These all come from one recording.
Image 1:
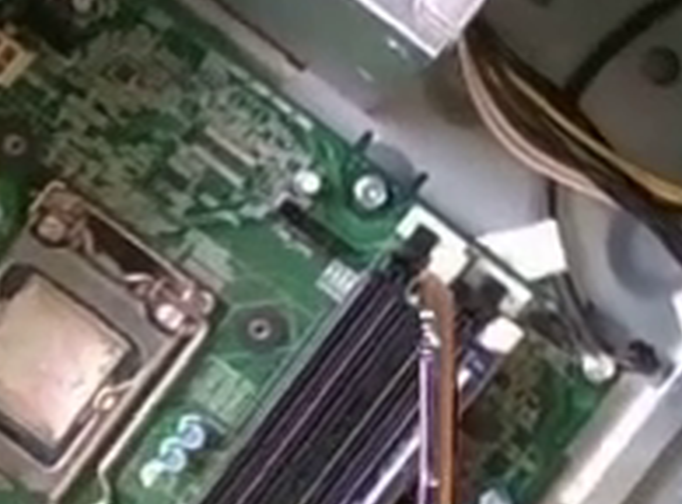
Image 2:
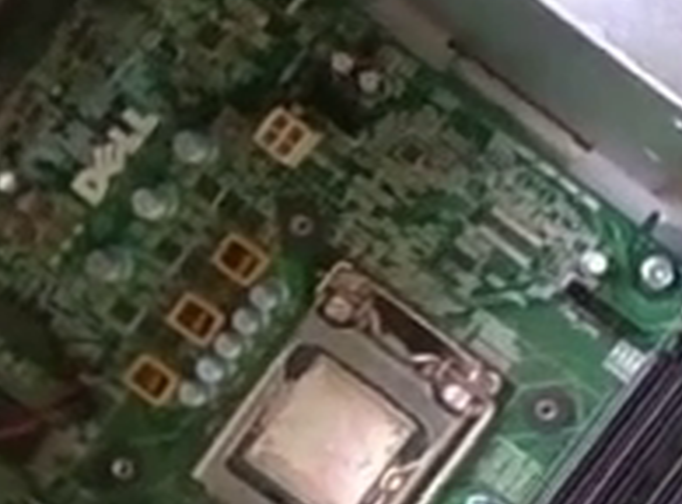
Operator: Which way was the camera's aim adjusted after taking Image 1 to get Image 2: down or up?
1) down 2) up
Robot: 2)
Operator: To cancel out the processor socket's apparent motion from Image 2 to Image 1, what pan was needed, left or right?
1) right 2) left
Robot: 2)
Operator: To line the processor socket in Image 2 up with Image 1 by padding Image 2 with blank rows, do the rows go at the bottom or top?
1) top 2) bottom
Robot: 2)
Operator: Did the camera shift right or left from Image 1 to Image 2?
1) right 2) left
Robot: 2)
